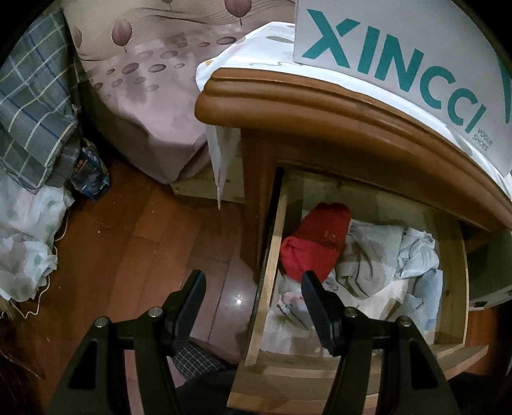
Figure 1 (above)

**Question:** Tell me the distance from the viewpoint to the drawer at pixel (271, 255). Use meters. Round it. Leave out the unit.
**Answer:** 0.19

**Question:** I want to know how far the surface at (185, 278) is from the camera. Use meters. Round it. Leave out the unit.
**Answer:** 0.49

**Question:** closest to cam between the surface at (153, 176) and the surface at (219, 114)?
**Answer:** surface at (219, 114)

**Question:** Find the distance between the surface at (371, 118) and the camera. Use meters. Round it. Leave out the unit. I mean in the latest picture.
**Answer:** 0.08

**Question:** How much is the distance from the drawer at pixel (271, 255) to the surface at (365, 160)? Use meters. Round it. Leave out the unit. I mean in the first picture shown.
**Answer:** 0.13

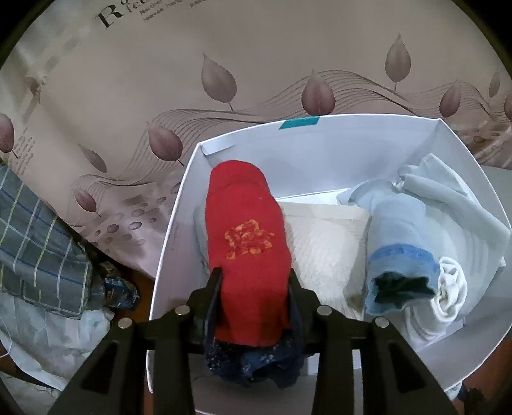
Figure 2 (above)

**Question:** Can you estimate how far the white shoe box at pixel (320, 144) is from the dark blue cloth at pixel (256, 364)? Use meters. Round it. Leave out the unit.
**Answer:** 0.19

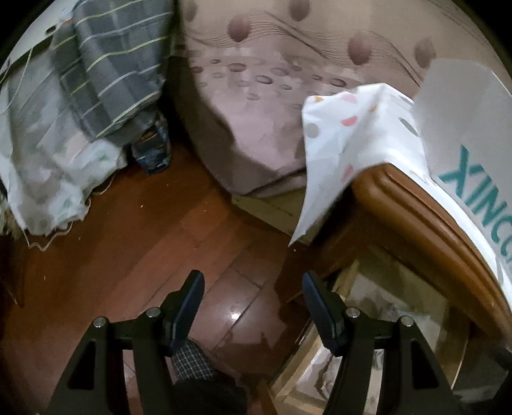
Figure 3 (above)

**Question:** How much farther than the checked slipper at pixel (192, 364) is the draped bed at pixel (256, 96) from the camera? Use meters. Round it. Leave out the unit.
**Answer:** 0.07

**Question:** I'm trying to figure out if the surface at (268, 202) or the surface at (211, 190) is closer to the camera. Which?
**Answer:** surface at (268, 202)

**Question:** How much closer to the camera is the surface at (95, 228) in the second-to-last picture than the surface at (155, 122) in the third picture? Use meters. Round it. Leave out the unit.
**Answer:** 0.13

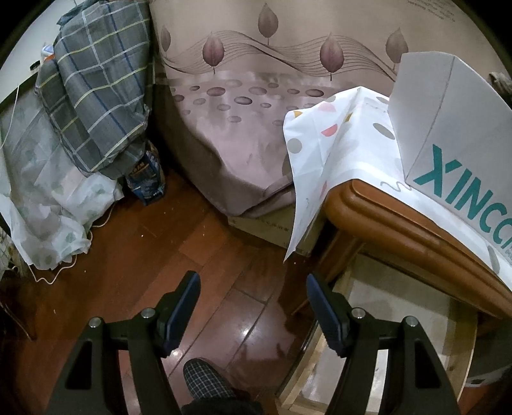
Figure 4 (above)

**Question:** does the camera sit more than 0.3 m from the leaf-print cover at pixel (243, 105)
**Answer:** yes

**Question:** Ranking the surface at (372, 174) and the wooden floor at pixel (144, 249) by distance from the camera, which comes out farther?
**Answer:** wooden floor at pixel (144, 249)

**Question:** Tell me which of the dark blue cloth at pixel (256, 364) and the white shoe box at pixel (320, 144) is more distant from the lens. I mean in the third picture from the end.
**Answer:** white shoe box

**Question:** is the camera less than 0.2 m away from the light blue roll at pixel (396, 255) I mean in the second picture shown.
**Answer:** yes

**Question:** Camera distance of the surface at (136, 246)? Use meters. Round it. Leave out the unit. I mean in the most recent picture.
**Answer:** 0.61

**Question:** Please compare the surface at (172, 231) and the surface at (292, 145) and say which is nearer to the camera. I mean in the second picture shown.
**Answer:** surface at (172, 231)

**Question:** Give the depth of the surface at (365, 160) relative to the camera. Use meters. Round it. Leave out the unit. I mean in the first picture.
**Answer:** 0.13

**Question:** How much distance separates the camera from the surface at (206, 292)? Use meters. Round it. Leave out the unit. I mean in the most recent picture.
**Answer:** 0.53

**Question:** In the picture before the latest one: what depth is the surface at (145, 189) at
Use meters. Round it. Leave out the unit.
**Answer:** 0.67

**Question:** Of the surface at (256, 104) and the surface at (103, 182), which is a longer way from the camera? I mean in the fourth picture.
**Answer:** surface at (103, 182)

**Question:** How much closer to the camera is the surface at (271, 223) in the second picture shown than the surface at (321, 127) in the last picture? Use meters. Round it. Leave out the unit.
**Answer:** 0.23

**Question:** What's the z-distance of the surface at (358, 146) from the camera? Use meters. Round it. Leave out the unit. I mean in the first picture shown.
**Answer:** 0.09

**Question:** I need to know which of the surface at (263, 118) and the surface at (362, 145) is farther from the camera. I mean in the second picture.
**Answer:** surface at (263, 118)

